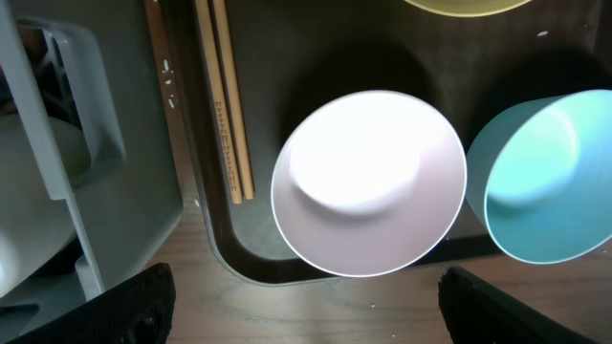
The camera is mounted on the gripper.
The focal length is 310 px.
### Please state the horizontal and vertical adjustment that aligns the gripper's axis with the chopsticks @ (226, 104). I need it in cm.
It's 5.3 cm left and 2.3 cm up in the gripper's frame.

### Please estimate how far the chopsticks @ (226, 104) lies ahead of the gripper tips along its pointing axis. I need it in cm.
13.1 cm ahead.

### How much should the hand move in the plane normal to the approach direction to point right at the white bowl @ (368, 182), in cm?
Shift 4.5 cm right and 3.6 cm down.

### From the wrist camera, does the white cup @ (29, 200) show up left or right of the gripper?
Pretty sure it's left.

